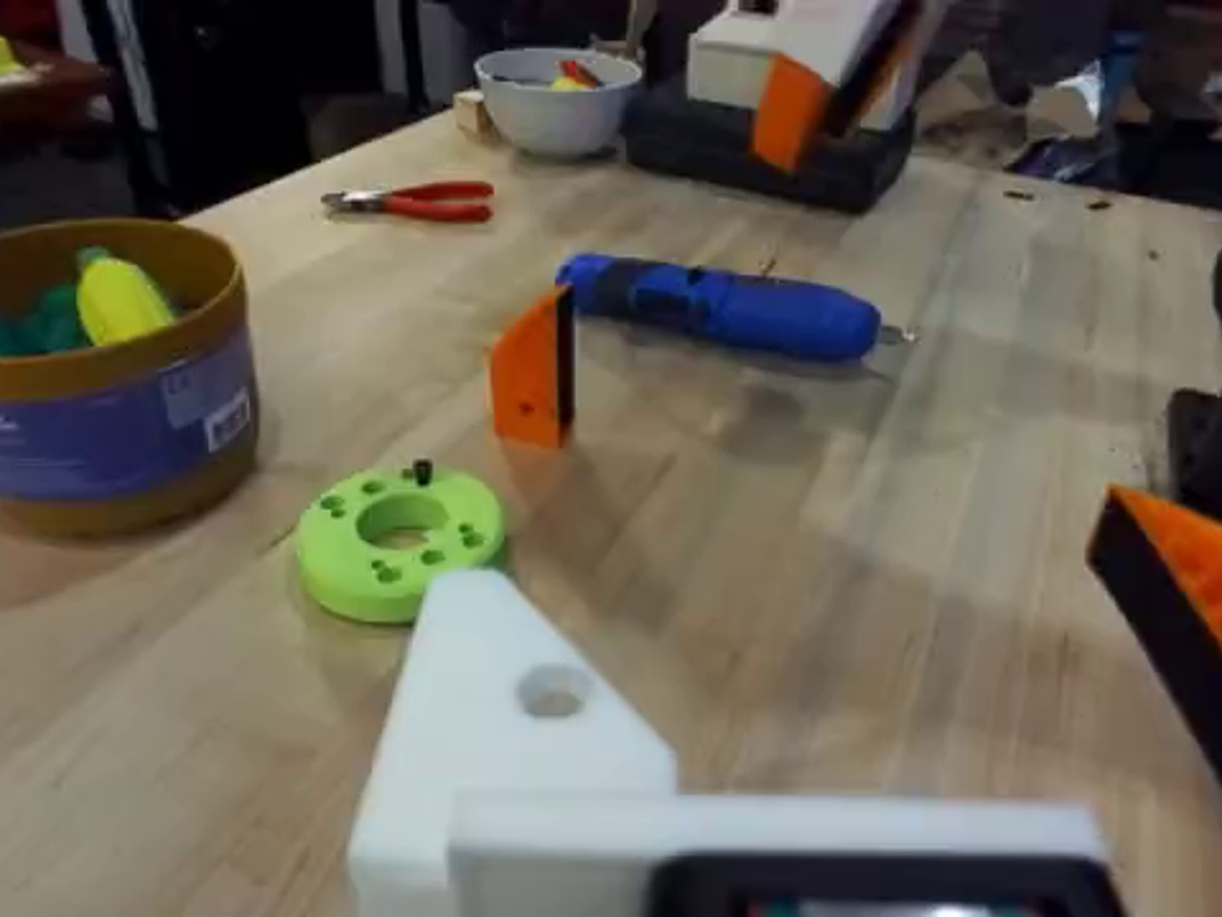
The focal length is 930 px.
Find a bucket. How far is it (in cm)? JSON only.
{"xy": [80, 383], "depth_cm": 35.8}
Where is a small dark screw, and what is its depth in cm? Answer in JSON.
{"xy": [421, 475], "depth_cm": 42.1}
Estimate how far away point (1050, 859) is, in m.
0.100
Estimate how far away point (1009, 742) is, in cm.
35.3
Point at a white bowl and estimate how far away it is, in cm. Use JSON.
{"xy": [556, 98], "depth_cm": 79.4}
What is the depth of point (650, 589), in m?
0.407
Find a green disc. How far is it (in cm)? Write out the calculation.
Pixel: (398, 541)
Edges: (309, 600), (475, 477)
Size in pixels = sqrt((475 - 309)^2 + (600 - 477)^2) = 207 px
True size ≈ 8.9 cm
Distance from the camera = focal length * true size / size in pixels = 930 * 8.9 / 207 = 40.0 cm
